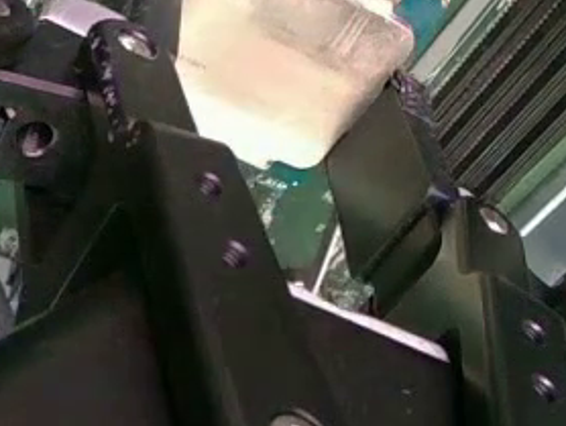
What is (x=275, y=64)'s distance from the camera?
0.474 ft

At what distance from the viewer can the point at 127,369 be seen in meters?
0.07

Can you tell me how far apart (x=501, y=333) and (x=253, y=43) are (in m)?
0.07

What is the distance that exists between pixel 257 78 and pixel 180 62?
0.047ft

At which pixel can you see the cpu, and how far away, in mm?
(288, 51), 143 mm

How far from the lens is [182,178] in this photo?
84mm

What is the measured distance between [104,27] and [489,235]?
0.06m

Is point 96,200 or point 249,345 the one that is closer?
point 249,345

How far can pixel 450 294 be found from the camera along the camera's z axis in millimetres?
109

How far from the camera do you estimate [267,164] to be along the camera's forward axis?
16.3 centimetres

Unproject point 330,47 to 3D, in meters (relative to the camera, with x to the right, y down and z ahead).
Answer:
(0.008, -0.029, 0.143)

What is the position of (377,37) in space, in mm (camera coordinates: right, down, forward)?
(17, -31, 142)

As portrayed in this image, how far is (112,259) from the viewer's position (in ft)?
0.29

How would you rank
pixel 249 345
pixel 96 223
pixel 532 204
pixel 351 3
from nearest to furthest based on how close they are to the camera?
pixel 249 345 < pixel 96 223 < pixel 351 3 < pixel 532 204

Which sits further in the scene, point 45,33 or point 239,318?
point 45,33

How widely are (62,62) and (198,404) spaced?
0.196 feet

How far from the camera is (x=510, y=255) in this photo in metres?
0.12

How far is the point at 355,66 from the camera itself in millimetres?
146
